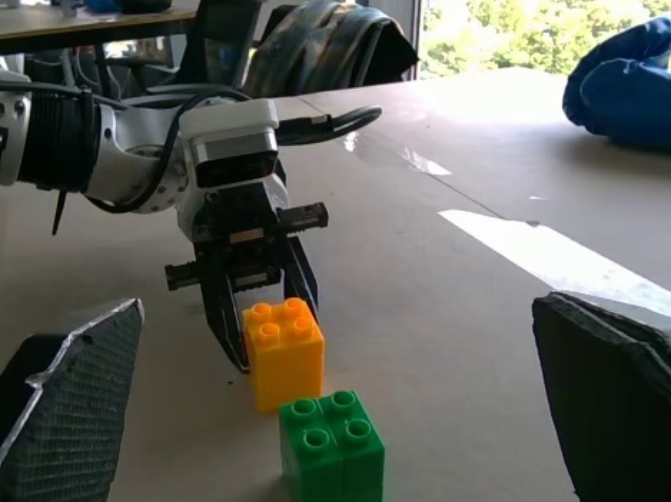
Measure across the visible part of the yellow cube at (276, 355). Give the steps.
True span ≈ 3.3 cm
Edges: (250, 358), (324, 350)
Apparent span = √((324 − 250)² + (358 − 350)²) = 74 px
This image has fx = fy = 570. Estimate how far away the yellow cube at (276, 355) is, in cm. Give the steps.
Depth = focal length × true span ÷ apparent span = 570 × 3.3 ÷ 74 = 25.4 cm
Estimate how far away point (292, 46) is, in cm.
119.7
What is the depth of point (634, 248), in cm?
39.5
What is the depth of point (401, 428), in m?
0.25
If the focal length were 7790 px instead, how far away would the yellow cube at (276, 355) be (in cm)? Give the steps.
Depth = focal length × true span ÷ apparent span = 7790 × 3.3 ÷ 74 = 347.4 cm
